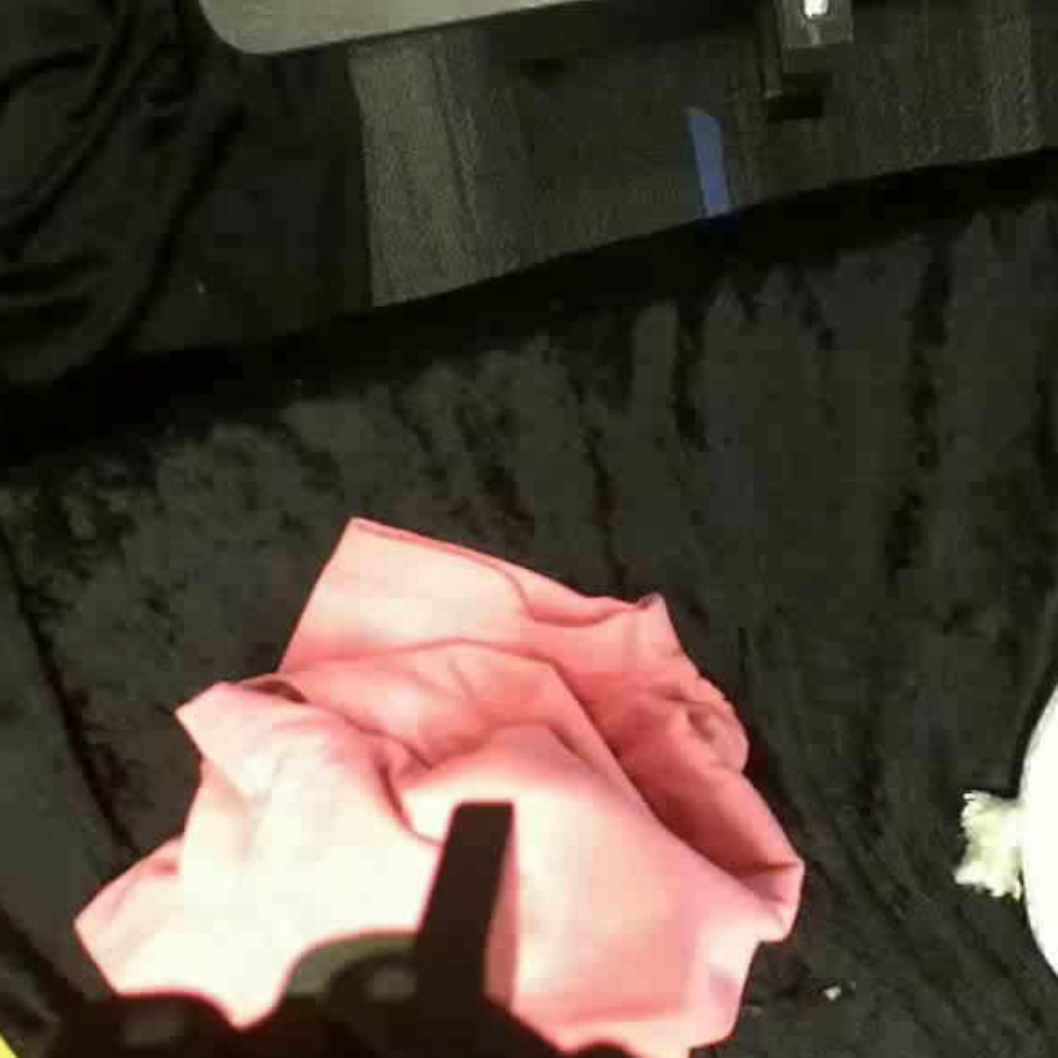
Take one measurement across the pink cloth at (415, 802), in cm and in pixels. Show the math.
Real span ≈ 16.4 cm
Edge pixels: (197, 745), (795, 902)
Span in pixels = √((795 − 197)² + (902 − 745)²) = 618 px
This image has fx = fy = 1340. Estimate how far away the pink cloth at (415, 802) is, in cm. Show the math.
Depth = focal length × real span / span in pixels = 1340 × 16.4 / 618 = 35.6 cm
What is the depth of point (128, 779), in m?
0.42
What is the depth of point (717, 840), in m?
0.36
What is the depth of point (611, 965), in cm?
32.5
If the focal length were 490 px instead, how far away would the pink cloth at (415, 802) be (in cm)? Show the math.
Depth = focal length × real span / span in pixels = 490 × 16.4 / 618 = 13.0 cm
